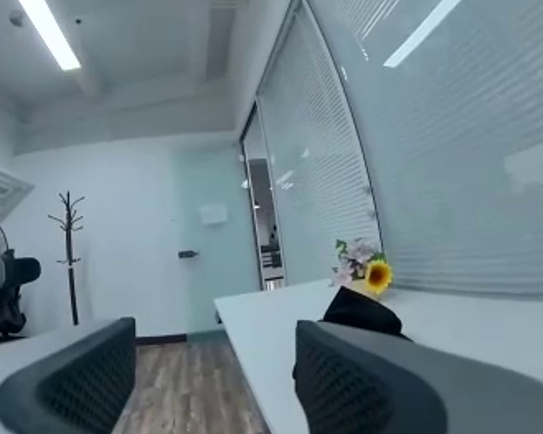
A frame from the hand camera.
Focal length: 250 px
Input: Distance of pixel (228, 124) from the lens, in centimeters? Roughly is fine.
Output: About 303 centimeters
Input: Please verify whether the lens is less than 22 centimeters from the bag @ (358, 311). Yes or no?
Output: No
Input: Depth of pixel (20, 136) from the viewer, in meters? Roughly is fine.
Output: About 2.18 meters
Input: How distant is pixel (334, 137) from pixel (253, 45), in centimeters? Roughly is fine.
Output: About 147 centimeters
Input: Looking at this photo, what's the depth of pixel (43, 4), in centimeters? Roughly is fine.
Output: About 90 centimeters
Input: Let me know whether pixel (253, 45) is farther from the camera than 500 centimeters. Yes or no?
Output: No
